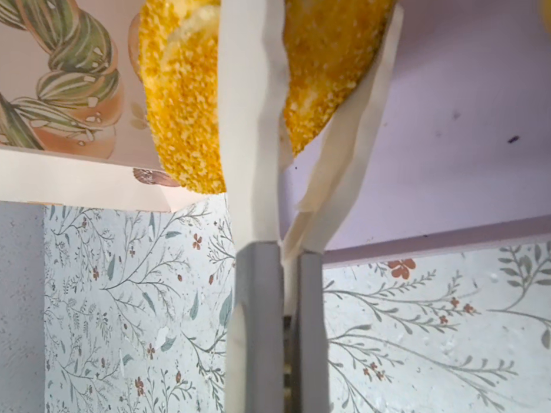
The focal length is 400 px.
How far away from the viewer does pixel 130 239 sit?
439 millimetres

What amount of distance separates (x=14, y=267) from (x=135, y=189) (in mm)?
542

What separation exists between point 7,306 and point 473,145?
0.78 metres

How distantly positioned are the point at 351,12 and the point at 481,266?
0.424 ft

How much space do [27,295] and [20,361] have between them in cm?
10.9

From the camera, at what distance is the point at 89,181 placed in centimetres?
27.4

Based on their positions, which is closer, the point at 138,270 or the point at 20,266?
the point at 138,270

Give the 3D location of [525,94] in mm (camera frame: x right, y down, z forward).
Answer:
(106, -44, 167)

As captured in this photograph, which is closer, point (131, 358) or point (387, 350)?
point (387, 350)

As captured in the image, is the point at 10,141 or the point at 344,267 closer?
the point at 10,141

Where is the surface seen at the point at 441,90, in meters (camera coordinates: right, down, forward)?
(0.081, -0.052, 0.194)

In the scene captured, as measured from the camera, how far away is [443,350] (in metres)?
0.19

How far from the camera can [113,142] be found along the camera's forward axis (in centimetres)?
23.2

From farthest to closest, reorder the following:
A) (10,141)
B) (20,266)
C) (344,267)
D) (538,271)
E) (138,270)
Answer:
(20,266) → (138,270) → (344,267) → (10,141) → (538,271)

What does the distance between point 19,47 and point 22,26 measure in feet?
0.04

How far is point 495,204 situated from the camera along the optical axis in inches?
6.78

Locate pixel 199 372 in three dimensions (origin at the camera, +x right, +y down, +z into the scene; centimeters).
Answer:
(-6.5, 13.3, 33.3)

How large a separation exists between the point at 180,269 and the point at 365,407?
0.677 feet

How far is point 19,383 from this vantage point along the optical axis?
0.69m

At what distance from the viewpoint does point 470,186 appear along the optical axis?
18.1 cm

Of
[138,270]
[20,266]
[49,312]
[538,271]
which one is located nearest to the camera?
[538,271]

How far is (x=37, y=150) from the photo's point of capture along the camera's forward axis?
0.20 m

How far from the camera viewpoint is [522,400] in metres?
0.16
